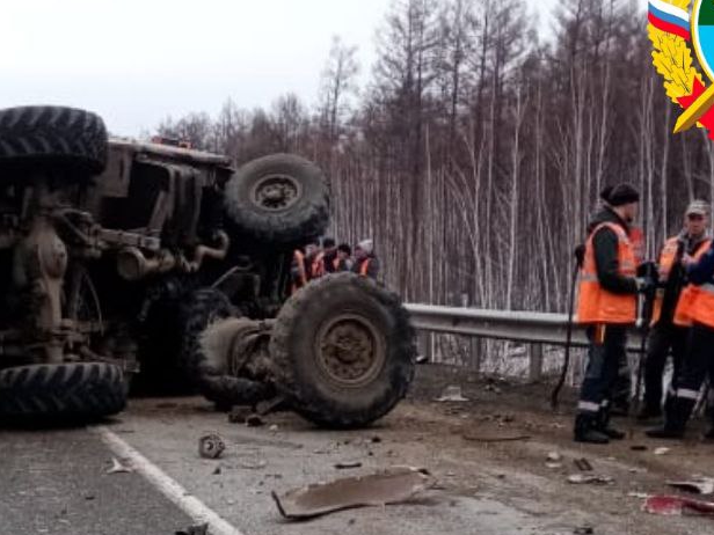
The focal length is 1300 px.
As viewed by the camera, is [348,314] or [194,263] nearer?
[348,314]

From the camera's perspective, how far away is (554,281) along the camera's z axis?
28.5 meters

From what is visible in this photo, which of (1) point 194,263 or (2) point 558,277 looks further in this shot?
(2) point 558,277

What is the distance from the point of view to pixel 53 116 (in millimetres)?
10123

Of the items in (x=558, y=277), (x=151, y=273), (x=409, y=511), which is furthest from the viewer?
(x=558, y=277)

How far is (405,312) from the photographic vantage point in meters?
10.7

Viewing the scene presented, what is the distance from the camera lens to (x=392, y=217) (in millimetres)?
37499

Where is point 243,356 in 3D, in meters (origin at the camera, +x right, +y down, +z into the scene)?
(-1.00, 0.79, 11.50)

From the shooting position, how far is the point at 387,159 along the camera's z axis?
126ft

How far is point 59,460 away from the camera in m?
8.72

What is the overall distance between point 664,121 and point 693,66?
33.7 ft

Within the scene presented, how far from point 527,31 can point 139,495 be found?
30.0m

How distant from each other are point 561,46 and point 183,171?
22.6 meters

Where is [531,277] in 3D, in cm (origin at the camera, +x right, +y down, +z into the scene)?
(383, 23, 2947)

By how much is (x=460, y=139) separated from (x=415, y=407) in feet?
79.2

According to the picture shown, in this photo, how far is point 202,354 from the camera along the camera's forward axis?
11.7 meters

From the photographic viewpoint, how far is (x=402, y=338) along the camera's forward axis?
1048 cm

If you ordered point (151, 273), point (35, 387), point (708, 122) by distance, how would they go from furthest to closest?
1. point (708, 122)
2. point (151, 273)
3. point (35, 387)

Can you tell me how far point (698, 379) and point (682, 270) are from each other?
1.10 m

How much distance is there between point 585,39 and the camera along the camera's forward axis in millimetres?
32827

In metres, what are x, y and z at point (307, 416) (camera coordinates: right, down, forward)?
(-0.38, 1.16, 10.13)

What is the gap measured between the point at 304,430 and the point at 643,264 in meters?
3.27

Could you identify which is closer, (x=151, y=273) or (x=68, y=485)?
(x=68, y=485)
